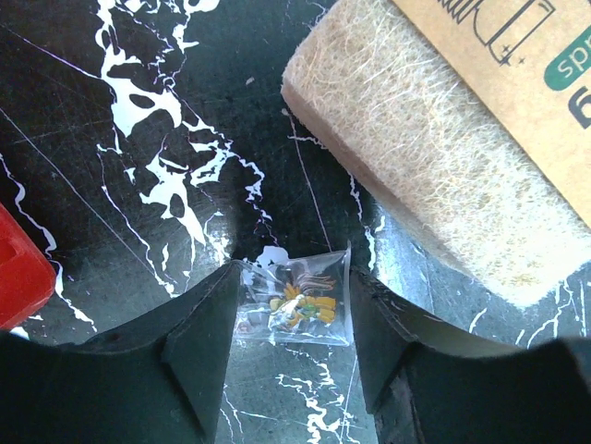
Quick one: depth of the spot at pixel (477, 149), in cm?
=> 9.2 centimeters
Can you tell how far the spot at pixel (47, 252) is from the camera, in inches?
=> 6.1 inches
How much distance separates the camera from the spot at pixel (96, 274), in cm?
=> 15.6 centimeters
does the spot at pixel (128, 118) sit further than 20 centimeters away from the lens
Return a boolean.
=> false
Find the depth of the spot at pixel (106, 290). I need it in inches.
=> 6.2 inches
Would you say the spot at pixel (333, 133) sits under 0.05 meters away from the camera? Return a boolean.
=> false
